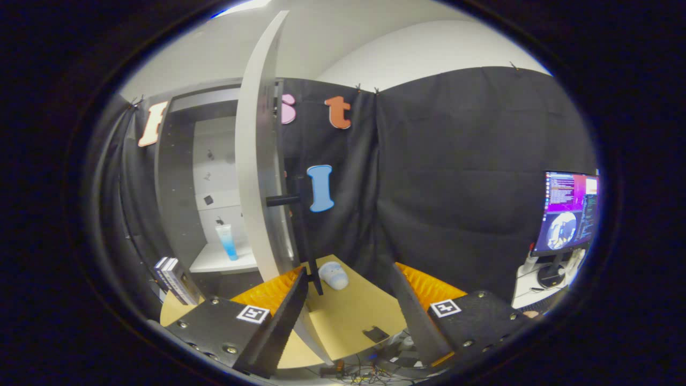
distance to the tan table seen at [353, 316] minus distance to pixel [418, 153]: -38.7 cm
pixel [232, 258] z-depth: 45.6 cm
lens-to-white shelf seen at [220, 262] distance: 43.4 cm
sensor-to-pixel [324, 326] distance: 51.2 cm
